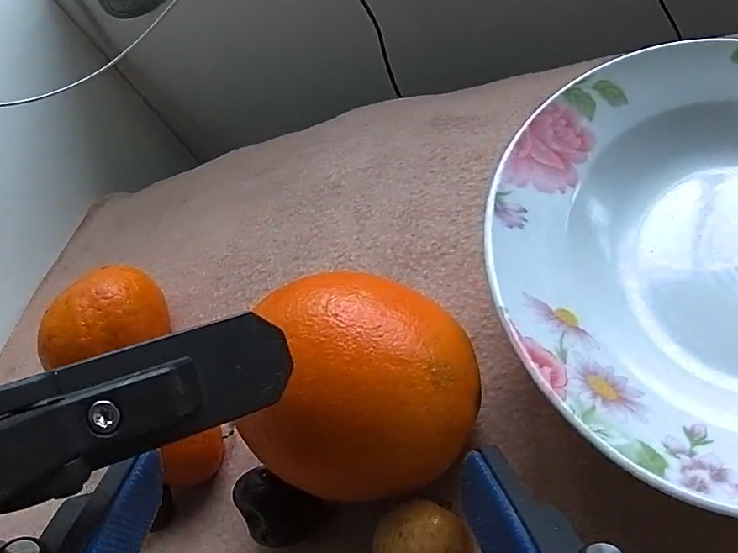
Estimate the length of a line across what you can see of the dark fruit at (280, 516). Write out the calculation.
Physical span ≈ 2.9 cm
Edge pixels: (232, 489), (312, 535)
Apparent span = √((312 - 232)² + (535 - 489)²) = 92 px
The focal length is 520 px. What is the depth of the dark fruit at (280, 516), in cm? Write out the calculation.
Distance = focal length × physical span / apparent span = 520 × 2.9 / 92 = 16.4 cm
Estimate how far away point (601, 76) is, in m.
0.160
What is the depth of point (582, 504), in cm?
11.8
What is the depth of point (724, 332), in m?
0.114
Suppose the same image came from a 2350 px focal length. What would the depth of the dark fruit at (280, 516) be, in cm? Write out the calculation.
Distance = focal length × physical span / apparent span = 2350 × 2.9 / 92 = 74.1 cm
